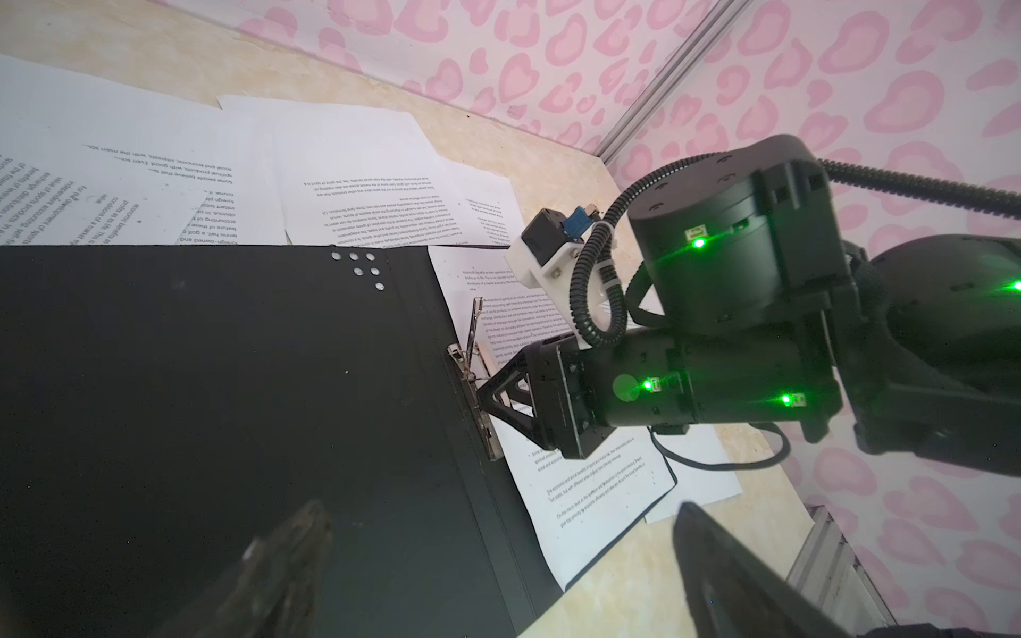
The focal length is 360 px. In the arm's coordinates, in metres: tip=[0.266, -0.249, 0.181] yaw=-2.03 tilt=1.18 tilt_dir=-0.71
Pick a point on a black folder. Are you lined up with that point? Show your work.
Black folder: at (221, 384)
Spot straight below the gripper: (340, 572)
Offset right in the picture ≈ -0.093 m
Offset up in the picture ≈ 0.088 m
Picture right, in the arm's axes = (cos(yaw), sin(yaw)) = (cos(-2.03), sin(-2.03)) = (-0.443, -0.896)
Picture up, in the arm's axes = (-sin(yaw), cos(yaw)) = (0.896, -0.443)
Move = offset right × picture right + offset up × picture up = -0.093 × (-0.443, -0.896) + 0.088 × (0.896, -0.443) = (0.120, 0.044) m
Goal = tip + move = (0.266, -0.249) + (0.120, 0.044) = (0.386, -0.205) m
Distance to move = √(0.120² + 0.044²) = 0.128 m
Lined up (within 0.02 m)? 0.128 ≥ 0.02, so no
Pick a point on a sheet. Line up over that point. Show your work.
Sheet: at (203, 147)
Spot straight below the gripper: (340, 572)
Offset right in the picture ≈ -0.173 m
Offset up in the picture ≈ 0.265 m
Picture right, in the arm's axes = (cos(yaw), sin(yaw)) = (cos(-2.03), sin(-2.03)) = (-0.443, -0.896)
Picture up, in the arm's axes = (-sin(yaw), cos(yaw)) = (0.896, -0.443)
Move = offset right × picture right + offset up × picture up = -0.173 × (-0.443, -0.896) + 0.265 × (0.896, -0.443) = (0.314, 0.038) m
Goal = tip + move = (0.266, -0.249) + (0.314, 0.038) = (0.580, -0.211) m
Distance to move = √(0.314² + 0.038²) = 0.316 m
Already lined up (within 0.02 m)? 0.316 ≥ 0.02, so no
